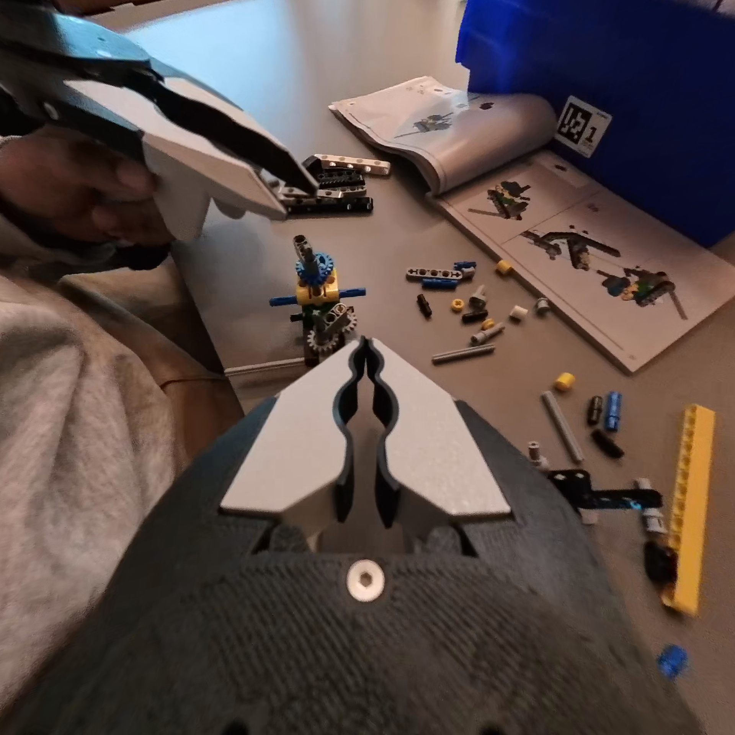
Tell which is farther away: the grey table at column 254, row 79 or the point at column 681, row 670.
grey table at column 254, row 79
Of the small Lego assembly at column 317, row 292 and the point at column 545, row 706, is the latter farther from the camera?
no
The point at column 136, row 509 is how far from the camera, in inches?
5.5
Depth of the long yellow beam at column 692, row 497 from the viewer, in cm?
14.6
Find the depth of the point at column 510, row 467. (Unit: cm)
7.4
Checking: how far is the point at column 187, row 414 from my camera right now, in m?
0.188
